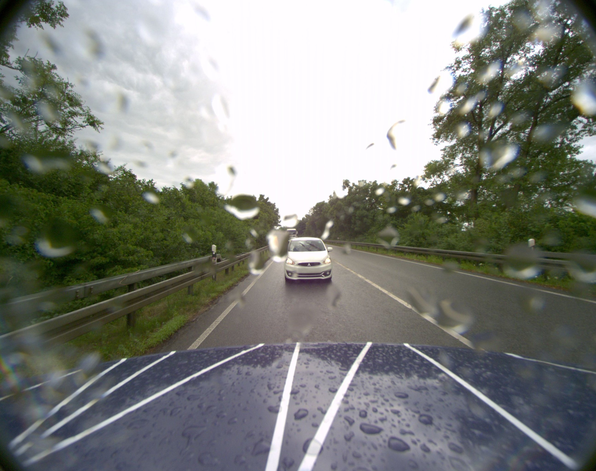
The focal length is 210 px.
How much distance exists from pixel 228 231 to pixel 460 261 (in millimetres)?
12264

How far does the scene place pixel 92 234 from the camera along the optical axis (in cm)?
440

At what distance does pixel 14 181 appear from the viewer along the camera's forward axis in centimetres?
500

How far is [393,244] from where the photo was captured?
57.3ft

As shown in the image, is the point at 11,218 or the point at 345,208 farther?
the point at 345,208

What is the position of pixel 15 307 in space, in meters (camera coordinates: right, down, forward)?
(-4.79, 1.17, 3.53)

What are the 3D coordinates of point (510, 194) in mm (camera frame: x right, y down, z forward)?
(20044, -4115, 19896)

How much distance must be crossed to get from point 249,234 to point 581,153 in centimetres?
3317

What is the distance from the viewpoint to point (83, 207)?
565 cm

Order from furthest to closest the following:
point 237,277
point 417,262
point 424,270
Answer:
point 417,262 > point 424,270 > point 237,277

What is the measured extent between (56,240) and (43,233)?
41 cm

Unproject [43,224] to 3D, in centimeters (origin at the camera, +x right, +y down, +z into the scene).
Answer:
(-499, -27, 409)

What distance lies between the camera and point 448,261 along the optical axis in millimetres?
10897

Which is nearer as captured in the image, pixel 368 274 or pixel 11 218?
pixel 11 218

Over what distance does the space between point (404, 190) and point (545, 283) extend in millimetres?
17494

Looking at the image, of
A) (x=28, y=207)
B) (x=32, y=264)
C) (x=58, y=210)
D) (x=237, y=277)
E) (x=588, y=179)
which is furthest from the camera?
(x=588, y=179)

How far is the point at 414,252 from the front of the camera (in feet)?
41.5

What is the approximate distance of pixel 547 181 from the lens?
17.8 metres

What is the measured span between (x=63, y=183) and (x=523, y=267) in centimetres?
1383

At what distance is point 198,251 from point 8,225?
5.86m

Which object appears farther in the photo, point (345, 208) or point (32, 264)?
point (345, 208)

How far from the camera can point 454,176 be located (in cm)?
2412

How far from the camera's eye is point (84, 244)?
428 cm
